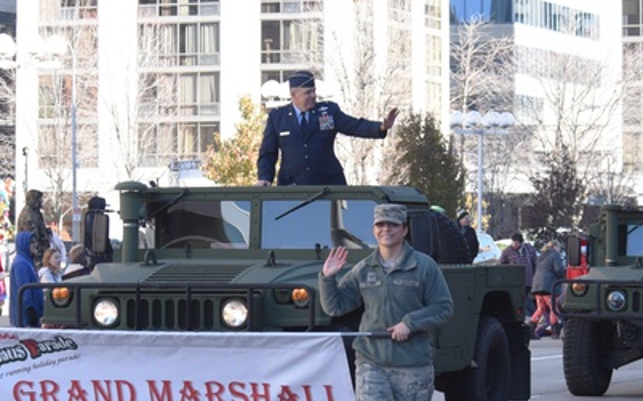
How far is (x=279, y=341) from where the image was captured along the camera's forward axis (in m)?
12.8

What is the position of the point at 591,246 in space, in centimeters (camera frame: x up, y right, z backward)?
(-50, 291, -2227)

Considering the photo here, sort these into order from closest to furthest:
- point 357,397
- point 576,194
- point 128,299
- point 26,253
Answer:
point 357,397 < point 128,299 < point 26,253 < point 576,194

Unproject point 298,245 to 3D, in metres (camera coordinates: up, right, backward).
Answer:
(-0.34, -0.17, -15.54)

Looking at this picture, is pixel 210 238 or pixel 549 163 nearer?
pixel 210 238

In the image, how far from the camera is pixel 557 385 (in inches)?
898

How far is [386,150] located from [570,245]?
54815 millimetres

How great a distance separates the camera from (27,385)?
1291 centimetres

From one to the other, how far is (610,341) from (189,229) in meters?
6.61

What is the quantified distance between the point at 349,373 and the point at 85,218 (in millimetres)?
4311

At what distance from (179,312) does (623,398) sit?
781 centimetres

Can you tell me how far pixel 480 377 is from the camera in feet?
54.1

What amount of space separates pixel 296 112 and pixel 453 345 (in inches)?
89.0

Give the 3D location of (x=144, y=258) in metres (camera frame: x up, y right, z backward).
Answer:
(-0.44, -1.35, -15.73)

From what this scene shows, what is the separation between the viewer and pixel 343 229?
50.9 feet

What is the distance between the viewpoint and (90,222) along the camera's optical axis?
15917 mm

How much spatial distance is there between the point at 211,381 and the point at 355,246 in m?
2.83

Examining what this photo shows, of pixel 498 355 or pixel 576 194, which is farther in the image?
pixel 576 194

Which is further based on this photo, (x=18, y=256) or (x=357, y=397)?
(x=18, y=256)

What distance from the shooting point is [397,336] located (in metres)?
11.3

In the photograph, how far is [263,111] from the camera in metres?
77.2

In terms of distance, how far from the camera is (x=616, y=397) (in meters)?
21.1

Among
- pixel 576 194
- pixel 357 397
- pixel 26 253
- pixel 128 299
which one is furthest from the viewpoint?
pixel 576 194
